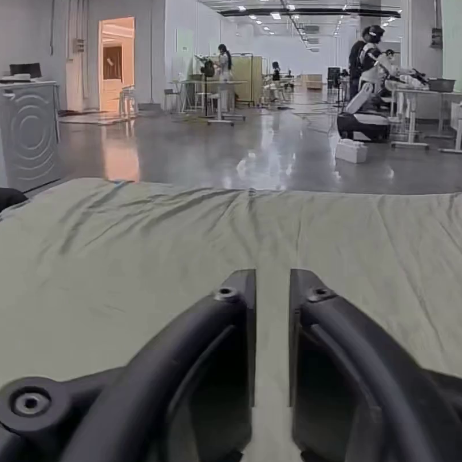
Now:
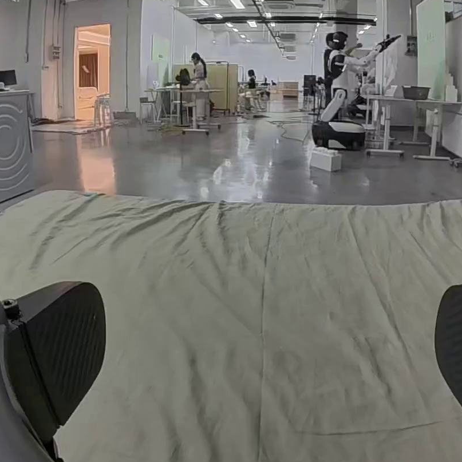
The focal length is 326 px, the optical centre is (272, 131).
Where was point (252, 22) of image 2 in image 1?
[275, 14]
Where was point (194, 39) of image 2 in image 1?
[218, 32]
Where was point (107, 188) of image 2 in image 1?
[133, 177]
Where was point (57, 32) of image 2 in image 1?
[81, 26]
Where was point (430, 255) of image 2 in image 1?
[460, 244]
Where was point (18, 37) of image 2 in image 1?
[41, 31]
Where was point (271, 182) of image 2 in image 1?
[295, 173]
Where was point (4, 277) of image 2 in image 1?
[34, 260]
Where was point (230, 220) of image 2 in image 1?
[260, 206]
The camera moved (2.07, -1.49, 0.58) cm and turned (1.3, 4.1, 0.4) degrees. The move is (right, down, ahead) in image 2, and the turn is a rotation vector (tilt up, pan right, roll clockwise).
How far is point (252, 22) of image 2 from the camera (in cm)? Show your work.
Match in image 1: (275, 14)
Lens distortion: too large to triangulate
Estimated depth ≈ 735.0 cm
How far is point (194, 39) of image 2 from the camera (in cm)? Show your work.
Match in image 1: (218, 32)
Lens distortion: small
With the camera's turn undone = (218, 32) rotated by (-1.3, -4.1, -0.4) degrees = (193, 39)
Shift in x = 193 − 194 = -1 px, too small to triangulate
Estimated depth ≈ 760.7 cm
